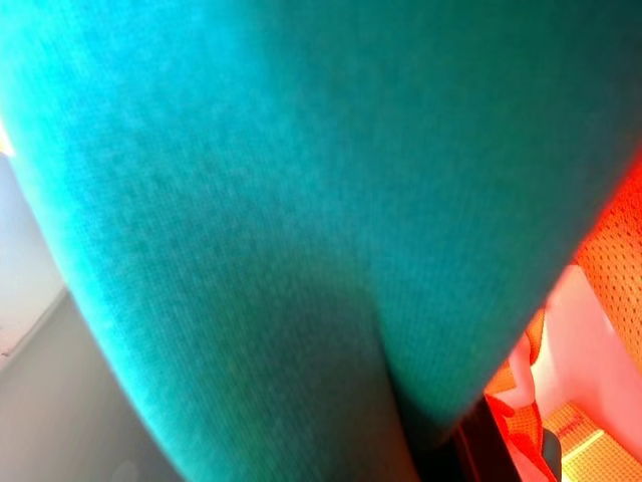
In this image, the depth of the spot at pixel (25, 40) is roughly 0.048 m.
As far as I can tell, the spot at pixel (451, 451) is 0.063 m from the camera.
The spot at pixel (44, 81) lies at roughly 0.049 m from the camera.
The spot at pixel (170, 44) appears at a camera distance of 0.049 m.
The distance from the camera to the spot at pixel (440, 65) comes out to 0.052 m.
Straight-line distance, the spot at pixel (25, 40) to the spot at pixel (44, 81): 0.005 m.
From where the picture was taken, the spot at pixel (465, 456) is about 0.063 m away.
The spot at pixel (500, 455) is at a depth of 0.065 m.
